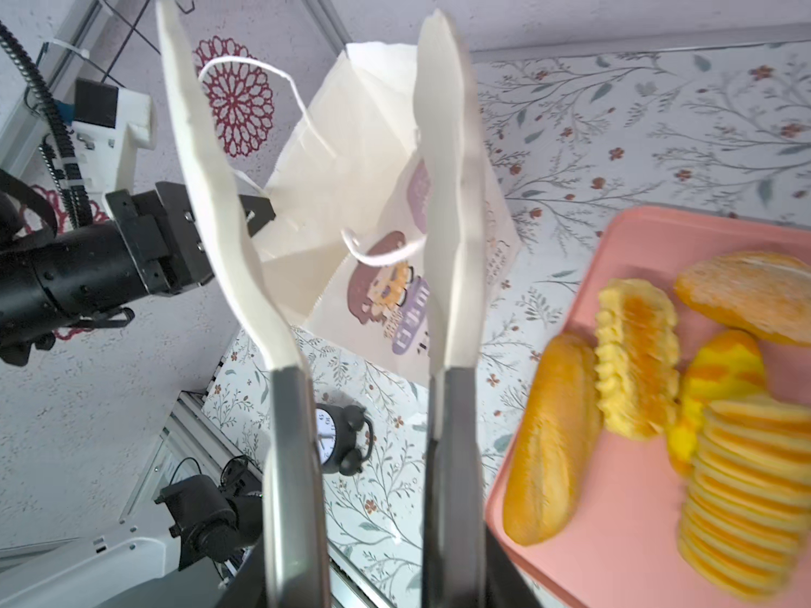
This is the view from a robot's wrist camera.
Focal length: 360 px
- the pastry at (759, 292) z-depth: 29.8 centimeters
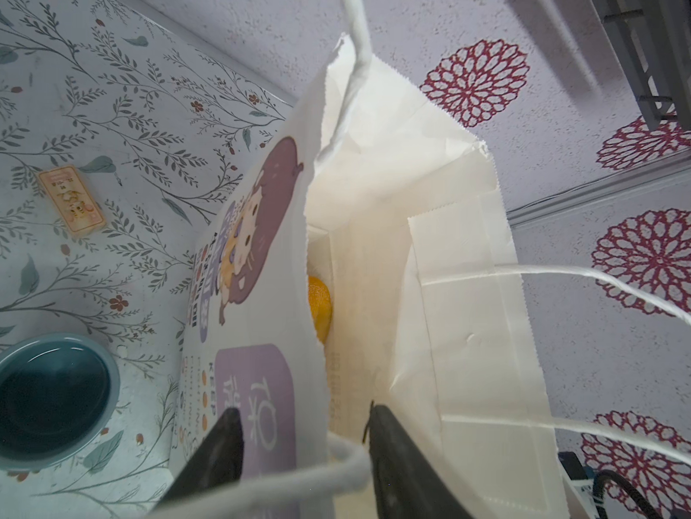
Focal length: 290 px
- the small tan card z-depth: 26.4 centimeters
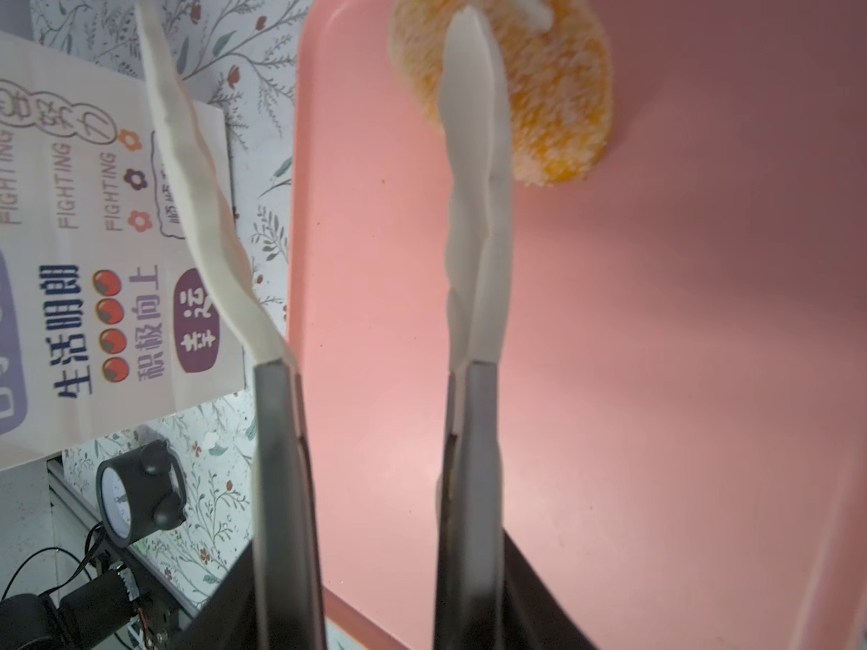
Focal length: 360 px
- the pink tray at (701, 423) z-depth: 14.3 centimeters
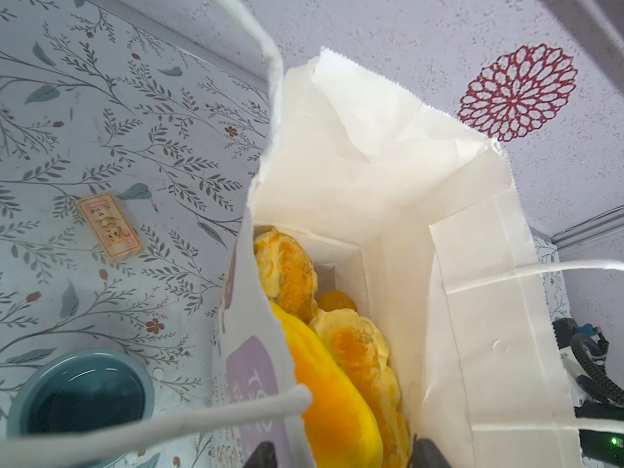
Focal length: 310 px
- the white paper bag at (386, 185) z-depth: 20.5 centimeters
